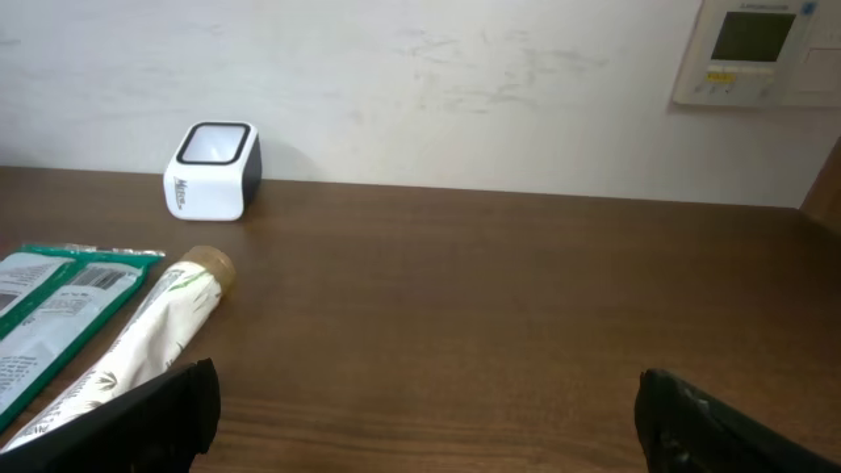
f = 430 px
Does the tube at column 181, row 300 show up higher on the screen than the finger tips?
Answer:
yes
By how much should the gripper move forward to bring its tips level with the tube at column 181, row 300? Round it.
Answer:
8 inches
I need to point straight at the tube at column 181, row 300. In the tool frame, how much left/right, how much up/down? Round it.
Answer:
7 inches to the left, then 4 inches down
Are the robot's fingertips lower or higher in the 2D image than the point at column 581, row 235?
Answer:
lower
